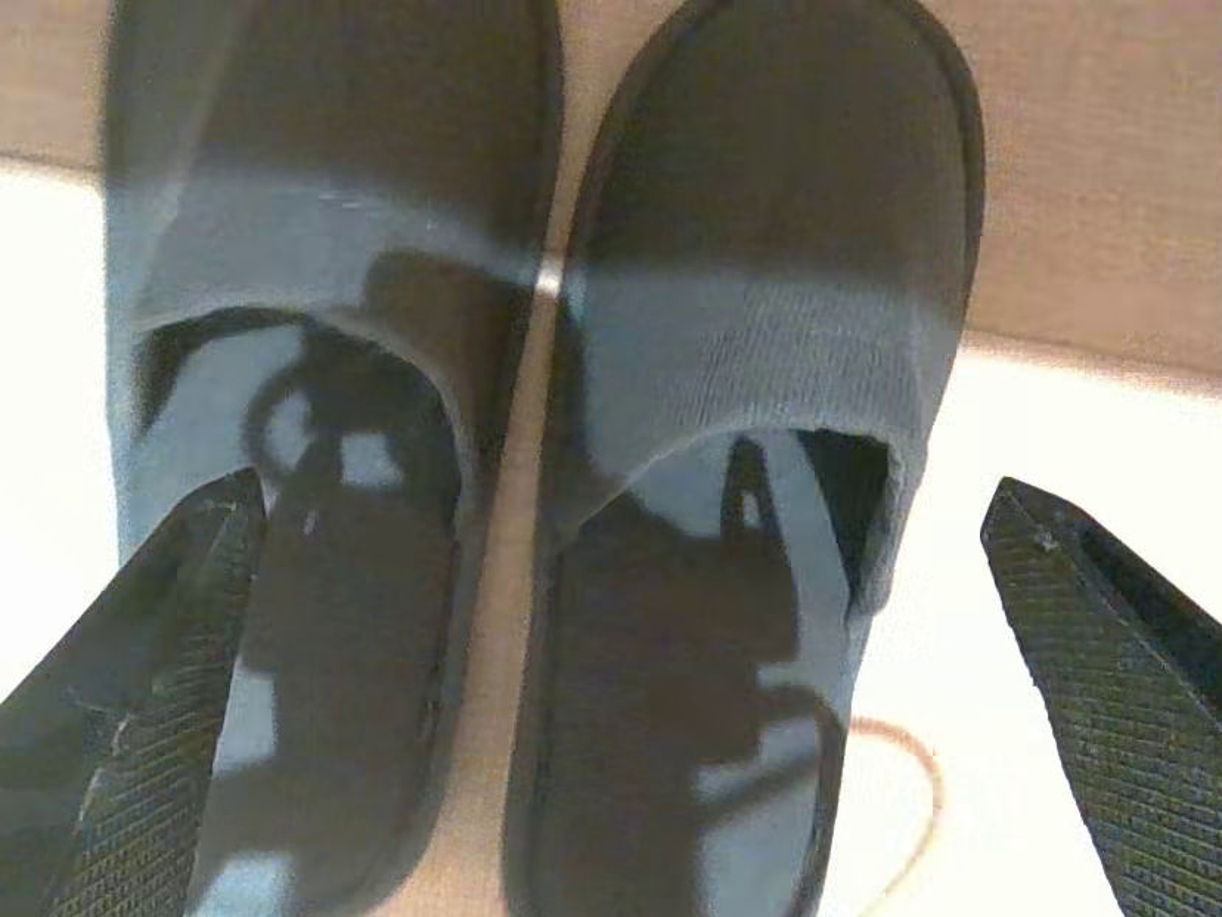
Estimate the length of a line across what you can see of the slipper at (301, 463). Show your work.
Physical size ≈ 9.0 cm
Edges: (114, 463), (493, 463)
Apparent size = 493 − 114 = 379 px
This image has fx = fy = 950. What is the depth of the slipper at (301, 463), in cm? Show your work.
Depth = focal length × physical size ÷ apparent size = 950 × 9.0 ÷ 379 = 22.6 cm
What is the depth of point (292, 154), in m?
0.207
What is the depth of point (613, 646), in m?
0.245
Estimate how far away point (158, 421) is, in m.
0.224
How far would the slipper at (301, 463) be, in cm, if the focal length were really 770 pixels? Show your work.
Depth = focal length × physical size ÷ apparent size = 770 × 9.0 ÷ 379 = 18.3 cm
